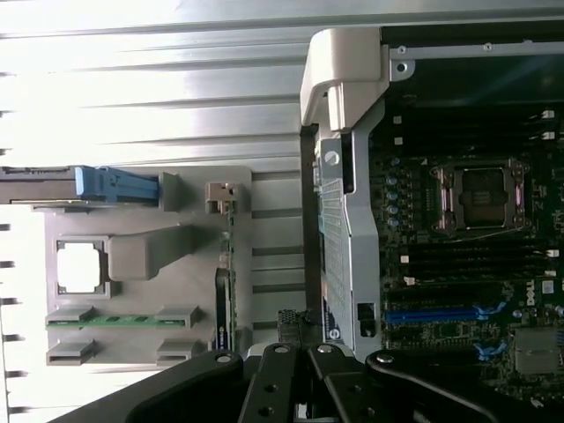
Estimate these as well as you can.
Could you tell me how far apart pixel x=208, y=131 and pixel x=87, y=208 really are in mm? A rough figure will do. Reply in plain English.
The distance is about 147 millimeters.
what is distance of pixel x=551, y=190 to the camera
Report lengths in mm. A rough figure will do. Reply in plain English.
It's roughly 348 millimeters from the lens.
How far from the camera would you say pixel x=208, y=131 is in mm? A rough figure will do. Reply in plain English.
Pixel x=208, y=131 sits about 365 millimeters away.
How far is pixel x=552, y=246 from me, looking through this camera in mm? A rough figure will do. Reply in plain English.
Maybe 341 millimeters.
